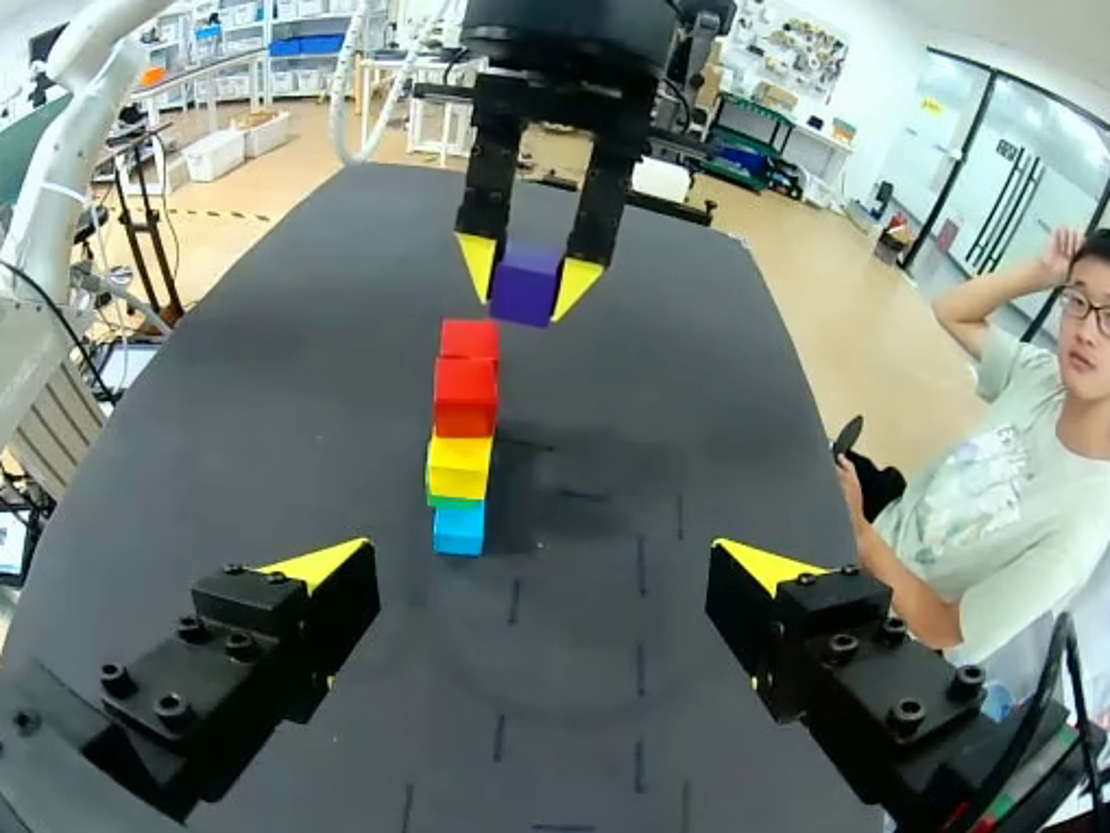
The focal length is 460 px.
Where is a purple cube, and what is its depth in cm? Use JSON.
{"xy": [528, 271], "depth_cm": 21.9}
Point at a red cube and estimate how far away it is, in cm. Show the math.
Location: (465, 380)
Edges: (465, 358), (465, 437)
Size in the image = 437 - 358 = 79 px
Real size ≈ 4.0 cm
Distance = focal length · real size / size in the image = 460 · 4.0 / 79 = 23.3 cm
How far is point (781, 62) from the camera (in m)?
2.70
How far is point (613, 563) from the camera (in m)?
0.29
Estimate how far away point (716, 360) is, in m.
0.46
